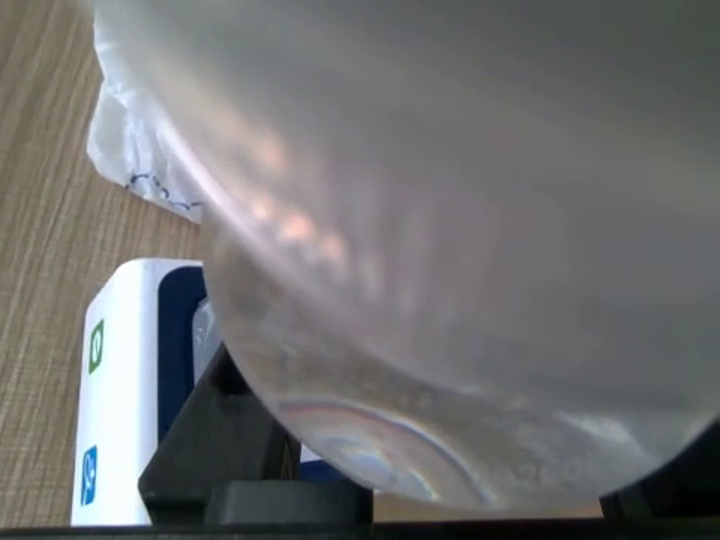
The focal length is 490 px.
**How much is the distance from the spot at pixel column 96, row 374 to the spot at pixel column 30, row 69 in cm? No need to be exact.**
18 cm.

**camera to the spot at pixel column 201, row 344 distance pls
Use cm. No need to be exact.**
18 cm.

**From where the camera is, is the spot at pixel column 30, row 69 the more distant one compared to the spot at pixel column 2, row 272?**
Yes.

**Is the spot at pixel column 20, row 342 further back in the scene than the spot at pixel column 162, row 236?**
No.

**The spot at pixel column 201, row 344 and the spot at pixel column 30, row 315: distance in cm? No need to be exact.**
8 cm.

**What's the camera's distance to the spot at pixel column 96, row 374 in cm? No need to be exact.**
18 cm.

